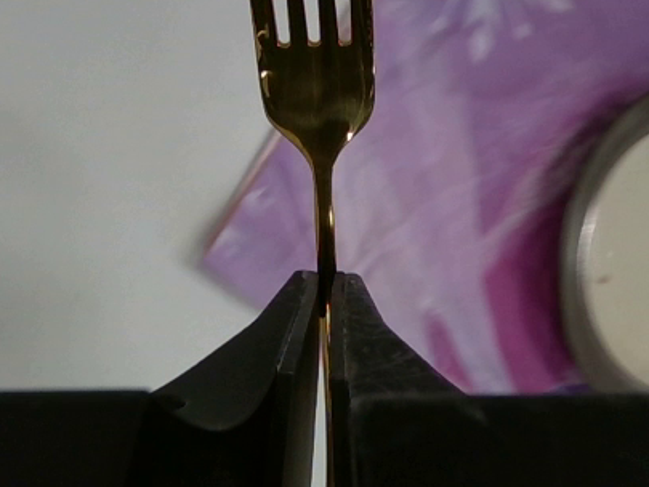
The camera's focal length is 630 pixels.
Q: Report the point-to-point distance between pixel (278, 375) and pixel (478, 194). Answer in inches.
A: 11.1 in
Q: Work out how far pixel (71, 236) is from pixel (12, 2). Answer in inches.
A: 4.3 in
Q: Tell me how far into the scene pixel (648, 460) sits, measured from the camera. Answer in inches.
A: 1.2 in
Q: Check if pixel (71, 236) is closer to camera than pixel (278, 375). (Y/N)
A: N
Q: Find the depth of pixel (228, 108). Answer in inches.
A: 12.3 in
